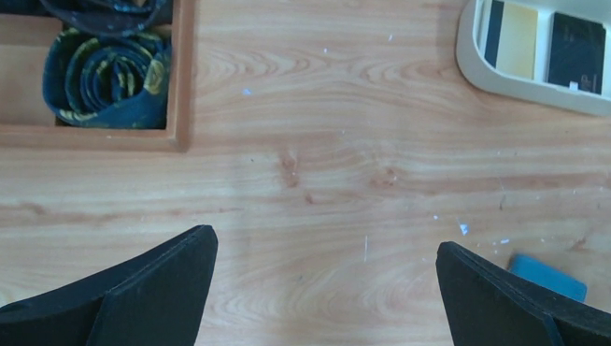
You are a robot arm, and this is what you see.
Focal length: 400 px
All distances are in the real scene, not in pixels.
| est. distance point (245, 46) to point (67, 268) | 9.5 inches |
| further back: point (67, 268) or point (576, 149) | point (576, 149) |
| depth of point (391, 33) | 15.3 inches |
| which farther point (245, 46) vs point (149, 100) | point (245, 46) |
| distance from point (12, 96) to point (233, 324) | 10.4 inches |
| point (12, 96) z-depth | 13.6 inches |
